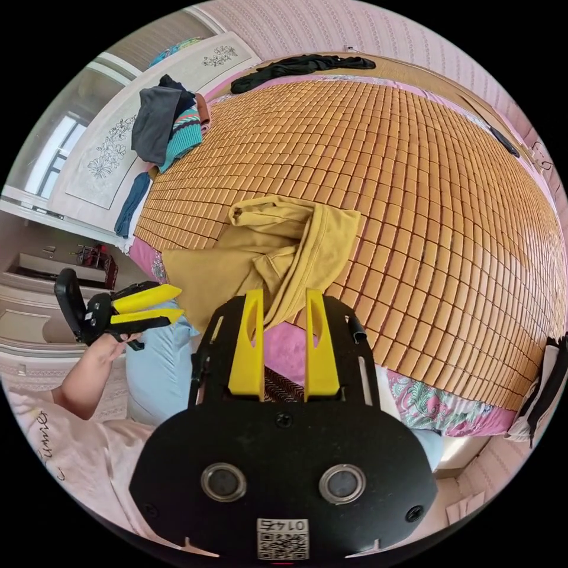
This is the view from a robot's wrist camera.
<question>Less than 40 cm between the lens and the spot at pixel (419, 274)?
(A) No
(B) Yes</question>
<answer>(B)</answer>
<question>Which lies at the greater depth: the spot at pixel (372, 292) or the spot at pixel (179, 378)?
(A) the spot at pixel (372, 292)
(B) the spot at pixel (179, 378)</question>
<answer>(B)</answer>
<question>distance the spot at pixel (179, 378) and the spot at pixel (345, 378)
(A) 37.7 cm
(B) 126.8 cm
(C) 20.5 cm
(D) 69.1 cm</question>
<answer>(A)</answer>
